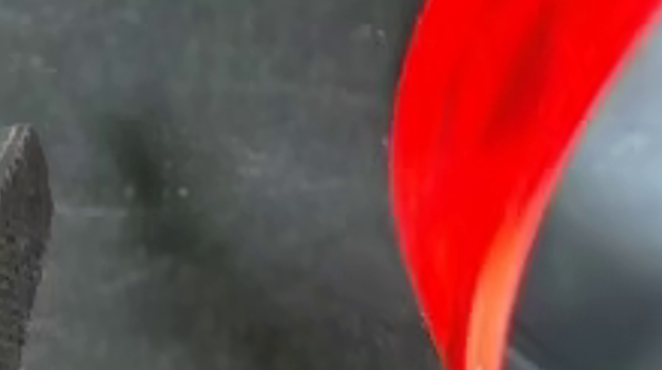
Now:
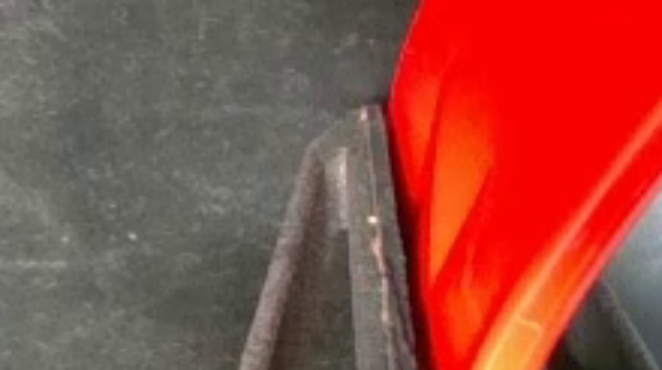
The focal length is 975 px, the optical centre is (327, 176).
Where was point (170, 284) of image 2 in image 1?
[211, 237]
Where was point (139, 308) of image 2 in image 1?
[185, 258]
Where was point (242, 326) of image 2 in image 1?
[269, 276]
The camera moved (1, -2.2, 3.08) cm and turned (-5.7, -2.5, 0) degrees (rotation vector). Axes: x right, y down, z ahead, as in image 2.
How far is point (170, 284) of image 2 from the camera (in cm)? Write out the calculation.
In image 1: (211, 237)
Lens distortion: small
Corrected for the turn = (211, 237) rotated by (5.7, 2.5, 0) degrees = (254, 140)
Parallax in y = 140 - 284 = -144 px
Pixels from centre = 140 - 176 = -36 px
Depth = (focal length × move down - pixels from centre × move ahead) / parallax = (975 × (-2.2) - (-36) × 3.08) / (-144) = (-2145 - (-110.88)) / (-144) = -2034.12 / (-144) = 14.1 cm
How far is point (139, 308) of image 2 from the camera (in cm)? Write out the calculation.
In image 1: (185, 258)
Lens distortion: small
Corrected for the turn = (185, 258) rotated by (5.7, 2.5, 0) degrees = (229, 161)
Parallax in y = 161 - 308 = -147 px
Pixels from centre = 161 - 176 = -15 px
Depth = (focal length × move down - pixels from centre × move ahead) / parallax = (975 × (-2.2) - (-15) × 3.08) / (-147) = (-2145 - (-46.2)) / (-147) = -2098.8 / (-147) = 14.3 cm
